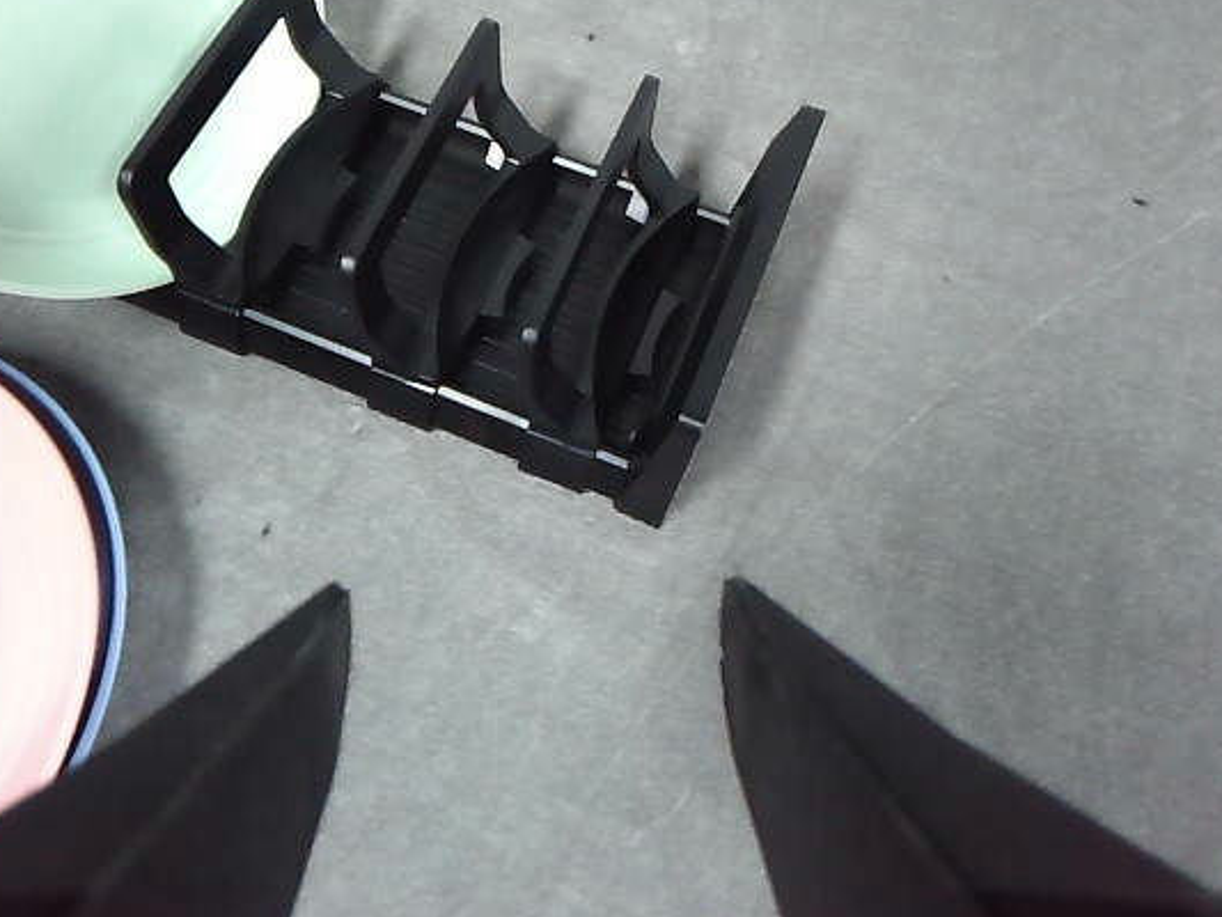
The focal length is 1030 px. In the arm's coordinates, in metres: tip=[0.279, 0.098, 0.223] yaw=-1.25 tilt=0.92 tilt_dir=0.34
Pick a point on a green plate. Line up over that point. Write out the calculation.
Green plate: pixel (1, 28)
Going straight down, the gripper lands at: (542, 839)
Error right in the picture ≈ -0.169 m
Error up in the picture ≈ 0.216 m
Picture right, in the arm's axes = (cos(yaw), sin(yaw)) = (cos(-1.25), sin(-1.25)) = (0.315, -0.949)
Picture up, in the arm's axes = (-sin(yaw), cos(yaw)) = (0.949, 0.315)
Move = error right * picture right + error up * picture up = -0.169 * (0.315, -0.949) + 0.216 * (0.949, 0.315) = (0.152, 0.228) m
New position = tip + move = (0.279, 0.098) + (0.152, 0.228) = (0.431, 0.326) m
Length of the move = sqrt(0.152^2 + 0.228^2) = 0.274 m
Lined up before the move (within 0.02 m)? 0.274 >= 0.02, so no
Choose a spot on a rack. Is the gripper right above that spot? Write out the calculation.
Rack: pixel (471, 283)
Going straight down, the gripper lands at: (542, 839)
Error right in the picture ≈ -0.025 m
Error up in the picture ≈ 0.171 m
Picture right, in the arm's axes = (cos(yaw), sin(yaw)) = (cos(-1.25), sin(-1.25)) = (0.315, -0.949)
Picture up, in the arm's axes = (-sin(yaw), cos(yaw)) = (0.949, 0.315)
Move = error right * picture right + error up * picture up = -0.025 * (0.315, -0.949) + 0.171 * (0.949, 0.315) = (0.154, 0.078) m
New position = tip + move = (0.279, 0.098) + (0.154, 0.078) = (0.433, 0.176) m
Length of the move = sqrt(0.154^2 + 0.078^2) = 0.173 m
Lined up (within 0.02 m)? 0.173 >= 0.02, so no
